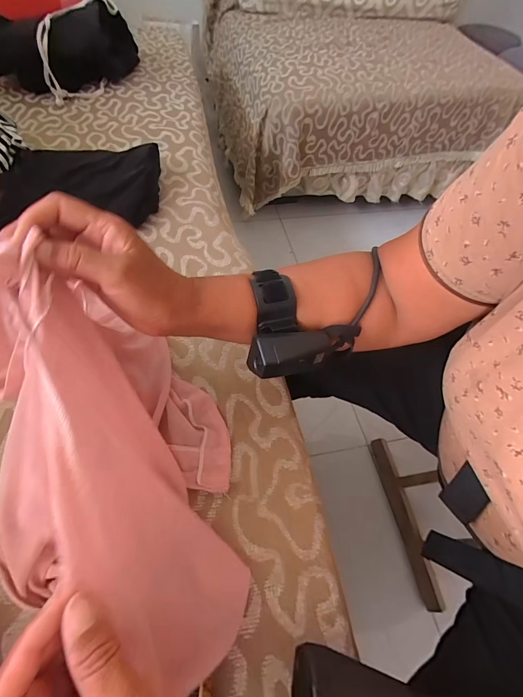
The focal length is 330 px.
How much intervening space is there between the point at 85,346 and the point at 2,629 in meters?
0.227

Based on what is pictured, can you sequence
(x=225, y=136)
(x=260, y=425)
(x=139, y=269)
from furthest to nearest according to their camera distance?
1. (x=225, y=136)
2. (x=260, y=425)
3. (x=139, y=269)

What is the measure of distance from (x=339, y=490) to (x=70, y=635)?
2.224ft

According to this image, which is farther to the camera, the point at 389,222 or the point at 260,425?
the point at 389,222

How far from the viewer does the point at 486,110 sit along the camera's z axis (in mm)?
938

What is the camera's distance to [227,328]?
286 mm

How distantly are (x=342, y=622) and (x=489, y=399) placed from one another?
219mm

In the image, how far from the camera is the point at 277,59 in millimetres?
841

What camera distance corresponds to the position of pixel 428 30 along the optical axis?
1.041 metres

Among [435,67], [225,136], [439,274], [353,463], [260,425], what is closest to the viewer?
[439,274]

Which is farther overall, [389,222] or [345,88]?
[389,222]

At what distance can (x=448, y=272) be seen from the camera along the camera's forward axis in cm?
26.9

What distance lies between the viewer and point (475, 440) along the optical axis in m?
0.304

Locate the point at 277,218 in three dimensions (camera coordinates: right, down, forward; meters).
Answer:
(0.049, -0.472, 1.150)

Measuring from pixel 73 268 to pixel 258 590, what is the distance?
291 mm

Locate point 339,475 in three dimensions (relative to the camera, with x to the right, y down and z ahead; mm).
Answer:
(167, 275, 791)

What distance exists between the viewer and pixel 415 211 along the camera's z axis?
1.166 metres

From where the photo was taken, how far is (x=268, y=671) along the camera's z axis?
273 mm

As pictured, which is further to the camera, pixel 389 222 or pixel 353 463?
pixel 389 222

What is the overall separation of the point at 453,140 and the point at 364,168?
10.69 inches

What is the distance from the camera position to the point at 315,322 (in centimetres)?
30.8

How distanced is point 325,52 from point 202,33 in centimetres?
48.3

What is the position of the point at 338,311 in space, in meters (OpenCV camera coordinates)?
(0.068, -0.037, 0.308)
